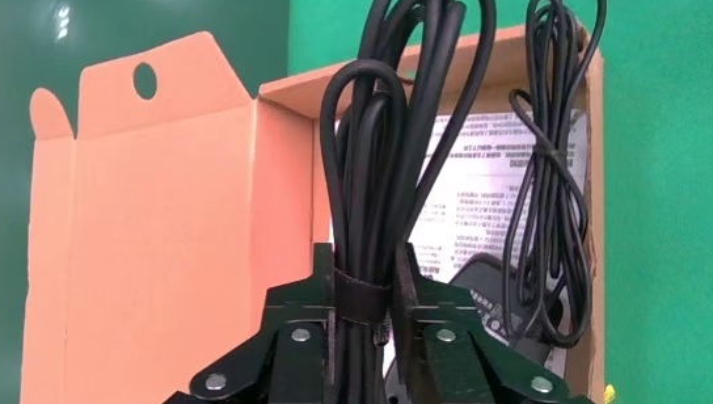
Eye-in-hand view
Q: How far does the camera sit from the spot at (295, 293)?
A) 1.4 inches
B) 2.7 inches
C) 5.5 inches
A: C
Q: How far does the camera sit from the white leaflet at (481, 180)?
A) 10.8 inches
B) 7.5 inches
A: A
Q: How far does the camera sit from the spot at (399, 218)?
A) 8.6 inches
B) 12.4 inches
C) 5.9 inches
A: C
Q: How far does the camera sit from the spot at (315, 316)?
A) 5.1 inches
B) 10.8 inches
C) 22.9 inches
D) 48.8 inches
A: A
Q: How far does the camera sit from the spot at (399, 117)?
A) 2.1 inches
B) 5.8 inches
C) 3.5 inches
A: B
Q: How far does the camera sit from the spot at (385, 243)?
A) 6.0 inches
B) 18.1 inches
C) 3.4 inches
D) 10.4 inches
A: A
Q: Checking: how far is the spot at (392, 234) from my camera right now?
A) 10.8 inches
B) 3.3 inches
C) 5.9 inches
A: C
